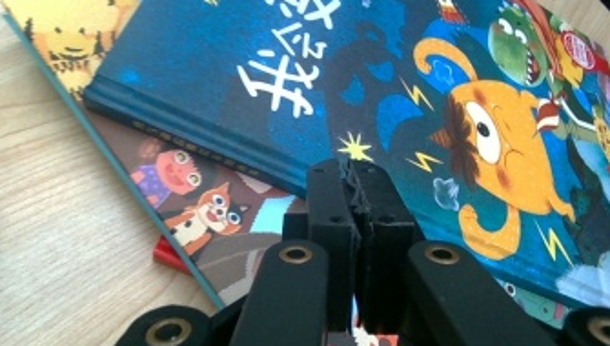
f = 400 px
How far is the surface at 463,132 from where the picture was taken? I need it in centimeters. 19.9
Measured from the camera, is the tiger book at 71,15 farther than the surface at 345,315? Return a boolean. True
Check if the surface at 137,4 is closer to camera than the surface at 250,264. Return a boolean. False
